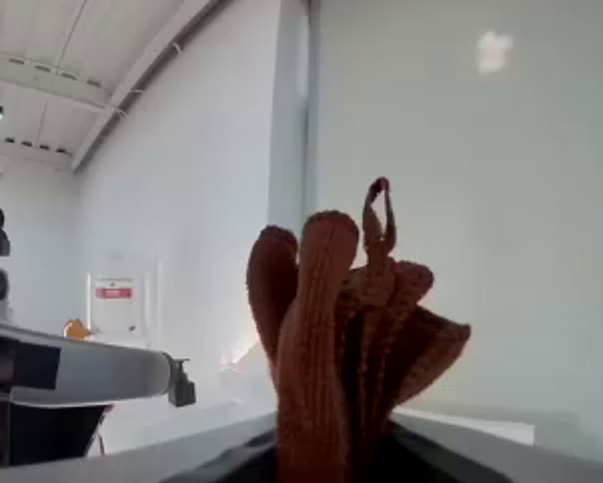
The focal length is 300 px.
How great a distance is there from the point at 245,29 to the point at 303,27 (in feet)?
1.022

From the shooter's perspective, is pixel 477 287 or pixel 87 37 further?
pixel 87 37

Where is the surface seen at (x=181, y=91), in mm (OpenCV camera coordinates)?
(-770, -953, 1785)

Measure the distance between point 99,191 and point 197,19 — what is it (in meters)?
2.095

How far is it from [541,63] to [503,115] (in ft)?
0.685

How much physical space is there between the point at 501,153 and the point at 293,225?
2.437ft

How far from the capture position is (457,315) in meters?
0.731

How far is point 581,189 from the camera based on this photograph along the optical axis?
1.846ft

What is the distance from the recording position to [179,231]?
150.8cm

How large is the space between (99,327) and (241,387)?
105.6 cm

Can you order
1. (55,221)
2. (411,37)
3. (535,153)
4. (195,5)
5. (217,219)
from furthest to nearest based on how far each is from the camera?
(55,221)
(195,5)
(217,219)
(411,37)
(535,153)

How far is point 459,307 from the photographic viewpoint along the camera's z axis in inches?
28.77

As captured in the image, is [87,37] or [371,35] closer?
[371,35]

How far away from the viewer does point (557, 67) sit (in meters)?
0.615

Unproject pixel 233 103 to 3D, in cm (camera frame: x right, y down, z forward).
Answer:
(-31.7, -63.3, 132.8)

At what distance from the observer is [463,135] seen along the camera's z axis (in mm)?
786

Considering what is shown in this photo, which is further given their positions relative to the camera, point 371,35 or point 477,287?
point 371,35

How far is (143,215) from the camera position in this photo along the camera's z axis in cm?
190.3

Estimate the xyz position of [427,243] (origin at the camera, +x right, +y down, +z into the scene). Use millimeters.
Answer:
(361, 3, 819)

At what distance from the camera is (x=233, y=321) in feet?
3.664

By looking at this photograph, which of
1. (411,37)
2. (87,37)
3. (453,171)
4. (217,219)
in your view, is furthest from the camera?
(87,37)

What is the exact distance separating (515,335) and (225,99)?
4.912 feet

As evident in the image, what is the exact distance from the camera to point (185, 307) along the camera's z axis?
1386 millimetres
